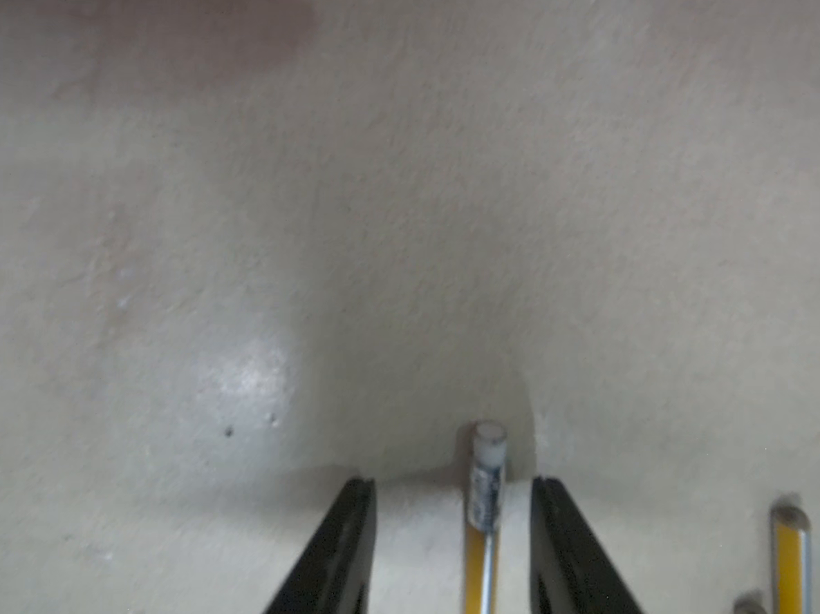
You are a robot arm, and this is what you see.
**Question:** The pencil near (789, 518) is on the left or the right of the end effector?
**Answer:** Right

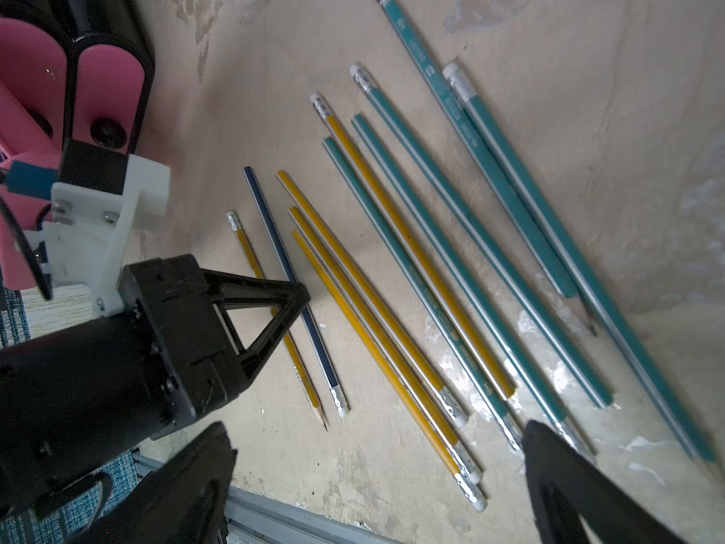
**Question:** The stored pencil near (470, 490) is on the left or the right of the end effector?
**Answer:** Right

